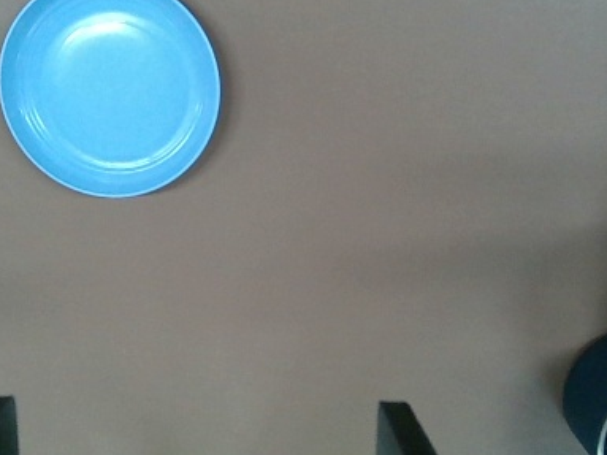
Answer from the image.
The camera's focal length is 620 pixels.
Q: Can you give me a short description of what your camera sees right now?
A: I'm looking at a mostly empty, plain brownish-grey surface with a blue plate in the upper left. A dark, rounded object is partly cut off at the lower right. The dark tips of my gripper show along the bottom edge.
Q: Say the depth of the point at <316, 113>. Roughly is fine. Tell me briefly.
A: Roughly 571mm from the viewpoint.
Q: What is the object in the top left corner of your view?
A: A blue plate
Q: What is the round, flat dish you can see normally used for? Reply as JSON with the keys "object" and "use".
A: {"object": "plate", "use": "serving and eating food"}
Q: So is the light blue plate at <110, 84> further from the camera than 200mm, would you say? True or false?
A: True.
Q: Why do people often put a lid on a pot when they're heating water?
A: A lid keeps the heat and steam in, so the water boils faster.
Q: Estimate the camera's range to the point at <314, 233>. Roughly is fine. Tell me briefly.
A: 609mm, roughly.
